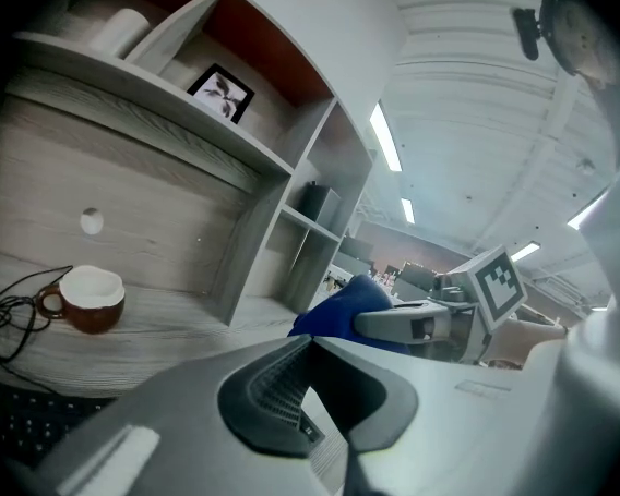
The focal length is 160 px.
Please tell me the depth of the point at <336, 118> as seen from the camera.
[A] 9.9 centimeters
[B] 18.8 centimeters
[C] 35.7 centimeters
C
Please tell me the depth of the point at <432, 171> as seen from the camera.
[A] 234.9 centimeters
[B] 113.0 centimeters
A
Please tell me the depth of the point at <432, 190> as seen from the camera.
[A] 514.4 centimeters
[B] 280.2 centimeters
B
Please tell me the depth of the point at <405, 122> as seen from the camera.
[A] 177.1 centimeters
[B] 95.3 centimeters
A
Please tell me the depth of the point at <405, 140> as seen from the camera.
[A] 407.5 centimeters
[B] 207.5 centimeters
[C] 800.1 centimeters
B
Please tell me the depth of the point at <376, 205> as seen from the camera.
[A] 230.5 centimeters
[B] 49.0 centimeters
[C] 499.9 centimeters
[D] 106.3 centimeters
C
